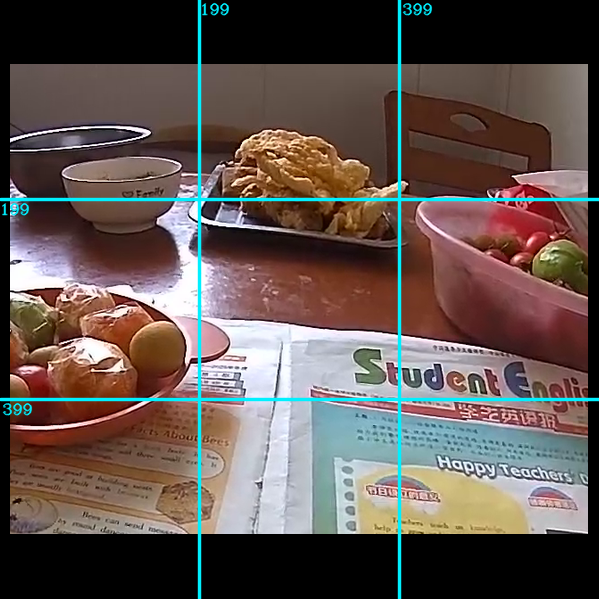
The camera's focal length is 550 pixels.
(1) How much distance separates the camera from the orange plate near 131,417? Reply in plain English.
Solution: Close to 21.9 cm.
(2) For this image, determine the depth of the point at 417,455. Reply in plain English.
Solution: Somewhere near 26.3 cm.
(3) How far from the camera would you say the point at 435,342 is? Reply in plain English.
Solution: I'd say 34.7 cm.
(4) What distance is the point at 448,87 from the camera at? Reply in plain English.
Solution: 136.3 cm, roughly.
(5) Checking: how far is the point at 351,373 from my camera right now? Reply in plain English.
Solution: The depth is 31.8 cm.
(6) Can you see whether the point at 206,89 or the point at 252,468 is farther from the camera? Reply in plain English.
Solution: The point at 206,89 is the more distant one.
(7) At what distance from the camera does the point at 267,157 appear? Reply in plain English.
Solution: Looks like 54.4 cm.
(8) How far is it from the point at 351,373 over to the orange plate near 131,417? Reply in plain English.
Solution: Estimated: 14.2 cm.
